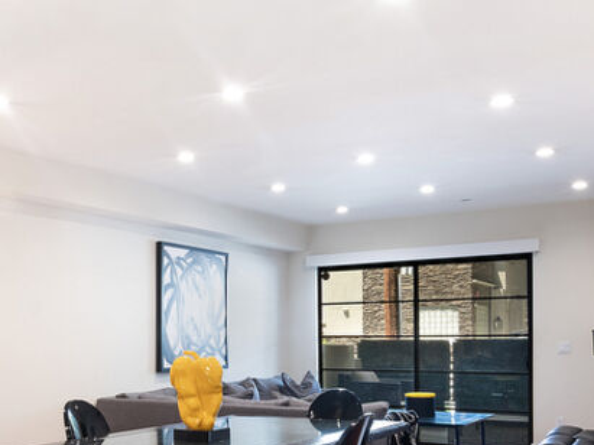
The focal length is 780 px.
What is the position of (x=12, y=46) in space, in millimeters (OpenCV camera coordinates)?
(-1301, -803, 3494)

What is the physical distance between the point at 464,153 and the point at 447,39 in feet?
8.24

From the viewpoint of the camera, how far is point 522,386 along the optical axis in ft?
29.3

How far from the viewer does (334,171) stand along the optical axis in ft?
22.3

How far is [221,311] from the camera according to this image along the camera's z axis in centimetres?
851

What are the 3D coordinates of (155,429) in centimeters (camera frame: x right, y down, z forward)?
(-75, 111, 401)

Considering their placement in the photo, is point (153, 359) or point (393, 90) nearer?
point (393, 90)

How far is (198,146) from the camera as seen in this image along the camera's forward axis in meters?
5.73

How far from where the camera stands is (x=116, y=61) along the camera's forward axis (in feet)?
12.7

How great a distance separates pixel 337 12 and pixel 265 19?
300 mm

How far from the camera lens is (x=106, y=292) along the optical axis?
683 cm

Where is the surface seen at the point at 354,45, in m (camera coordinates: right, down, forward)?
(0.23, -0.81, 3.94)

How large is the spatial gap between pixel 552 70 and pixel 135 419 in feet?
12.0

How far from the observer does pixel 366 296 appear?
988cm

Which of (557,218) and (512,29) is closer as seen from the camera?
(512,29)

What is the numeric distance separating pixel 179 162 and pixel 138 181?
0.80 metres

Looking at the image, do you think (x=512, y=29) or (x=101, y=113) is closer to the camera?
(x=512, y=29)

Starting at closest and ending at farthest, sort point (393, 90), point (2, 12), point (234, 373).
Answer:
point (2, 12), point (393, 90), point (234, 373)

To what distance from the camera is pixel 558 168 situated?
277 inches

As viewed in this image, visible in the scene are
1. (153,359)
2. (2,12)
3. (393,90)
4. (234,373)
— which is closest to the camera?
(2,12)

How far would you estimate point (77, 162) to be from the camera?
19.7ft

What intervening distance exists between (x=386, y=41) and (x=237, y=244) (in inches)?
211

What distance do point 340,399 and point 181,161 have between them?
232 cm
